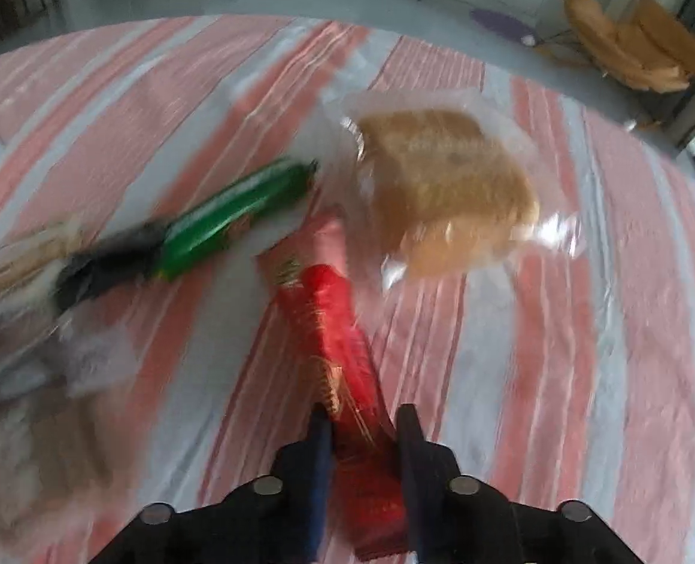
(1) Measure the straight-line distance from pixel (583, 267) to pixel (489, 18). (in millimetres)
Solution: 2304
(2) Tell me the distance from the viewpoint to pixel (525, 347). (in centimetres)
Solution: 15.8
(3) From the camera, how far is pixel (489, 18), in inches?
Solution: 66.5
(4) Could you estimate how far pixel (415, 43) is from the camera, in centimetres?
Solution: 29.4
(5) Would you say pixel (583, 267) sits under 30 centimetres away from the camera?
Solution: Yes.
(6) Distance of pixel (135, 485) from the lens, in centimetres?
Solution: 11.4
